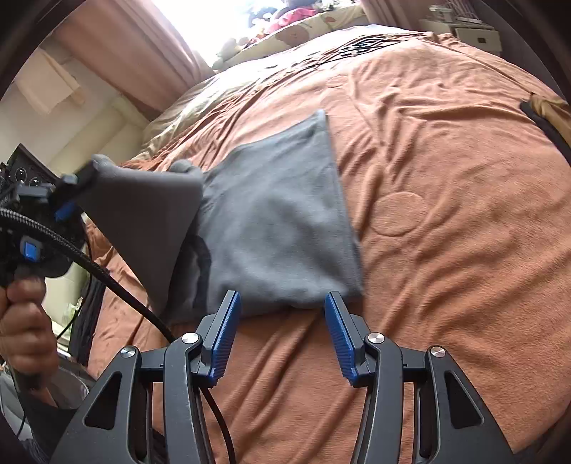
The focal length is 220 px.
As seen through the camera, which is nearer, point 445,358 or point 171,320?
point 445,358

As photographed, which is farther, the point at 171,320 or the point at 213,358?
the point at 171,320

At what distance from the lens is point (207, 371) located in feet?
0.222

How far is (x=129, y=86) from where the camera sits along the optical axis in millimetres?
1046

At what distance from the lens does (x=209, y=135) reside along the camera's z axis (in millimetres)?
600

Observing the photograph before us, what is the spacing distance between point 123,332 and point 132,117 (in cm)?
165.1

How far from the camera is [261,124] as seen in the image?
1.547 feet

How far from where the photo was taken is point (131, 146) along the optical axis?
127.4 cm

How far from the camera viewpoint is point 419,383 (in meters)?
0.066

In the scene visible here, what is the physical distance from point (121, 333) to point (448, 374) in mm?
542

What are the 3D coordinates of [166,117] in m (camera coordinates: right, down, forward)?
(-0.757, -0.781, 1.149)

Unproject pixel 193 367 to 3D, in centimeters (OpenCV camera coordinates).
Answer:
(-3.3, 4.7, 6.9)

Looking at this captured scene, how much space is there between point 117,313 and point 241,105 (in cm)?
68.0

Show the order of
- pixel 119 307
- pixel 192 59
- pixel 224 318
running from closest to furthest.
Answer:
pixel 224 318, pixel 119 307, pixel 192 59

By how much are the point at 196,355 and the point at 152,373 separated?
2.0 centimetres

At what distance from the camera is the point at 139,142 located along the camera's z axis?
1343 millimetres

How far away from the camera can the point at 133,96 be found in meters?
1.128
